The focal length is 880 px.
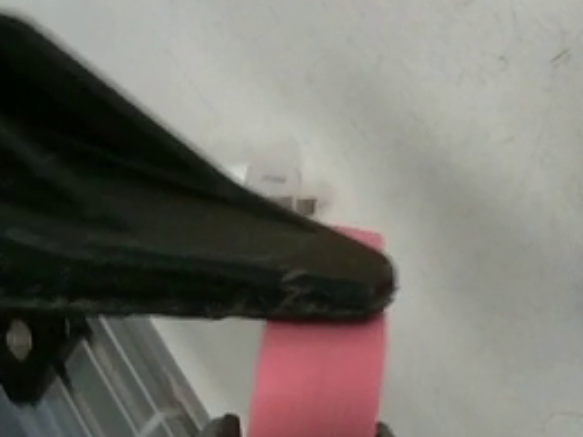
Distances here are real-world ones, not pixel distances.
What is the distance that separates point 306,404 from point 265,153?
249 mm

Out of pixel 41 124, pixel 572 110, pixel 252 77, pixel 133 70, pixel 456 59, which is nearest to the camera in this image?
pixel 41 124

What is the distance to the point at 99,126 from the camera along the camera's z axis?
13.8 cm

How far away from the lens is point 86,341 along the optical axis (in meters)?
0.433

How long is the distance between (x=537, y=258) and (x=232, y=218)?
0.181m

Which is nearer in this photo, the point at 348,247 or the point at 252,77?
the point at 348,247

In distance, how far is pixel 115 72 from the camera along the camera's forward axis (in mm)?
416

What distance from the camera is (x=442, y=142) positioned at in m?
0.304

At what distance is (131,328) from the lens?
0.412 meters

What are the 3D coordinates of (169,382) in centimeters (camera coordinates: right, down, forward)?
(-5.5, 7.4, 39.6)

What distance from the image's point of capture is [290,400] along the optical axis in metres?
0.113

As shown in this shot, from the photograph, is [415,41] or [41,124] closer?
[41,124]

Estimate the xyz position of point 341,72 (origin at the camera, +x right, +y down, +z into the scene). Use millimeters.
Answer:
(19, -53, 333)

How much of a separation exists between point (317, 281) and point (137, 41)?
1.034 ft

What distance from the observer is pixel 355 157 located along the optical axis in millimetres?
327

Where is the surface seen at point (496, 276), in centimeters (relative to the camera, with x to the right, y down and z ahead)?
(6.8, 1.9, 28.8)

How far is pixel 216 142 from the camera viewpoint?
1.226 feet

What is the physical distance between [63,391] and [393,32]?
0.815 feet

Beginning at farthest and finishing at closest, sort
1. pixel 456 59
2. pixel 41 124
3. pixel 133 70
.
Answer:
pixel 133 70 → pixel 456 59 → pixel 41 124

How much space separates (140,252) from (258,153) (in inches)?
10.04

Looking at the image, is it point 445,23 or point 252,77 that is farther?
point 252,77

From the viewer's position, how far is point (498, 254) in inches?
11.35

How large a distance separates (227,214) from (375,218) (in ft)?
0.665
